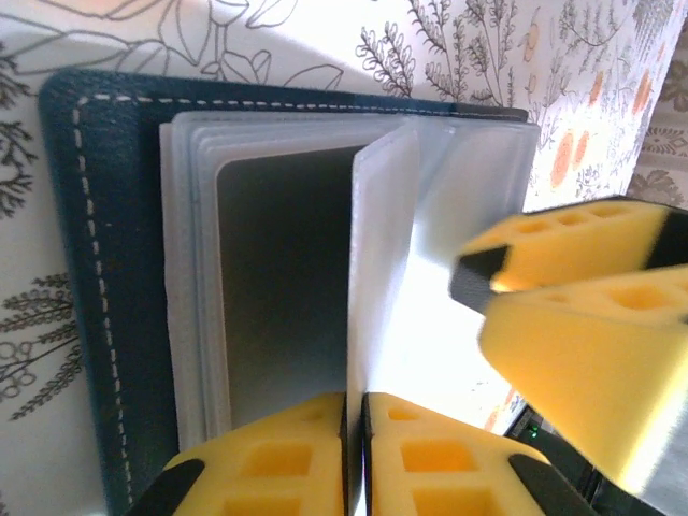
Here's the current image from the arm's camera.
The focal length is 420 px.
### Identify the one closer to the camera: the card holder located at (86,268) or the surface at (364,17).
the card holder located at (86,268)

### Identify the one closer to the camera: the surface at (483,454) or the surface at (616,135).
the surface at (483,454)

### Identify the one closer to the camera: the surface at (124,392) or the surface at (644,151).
the surface at (124,392)

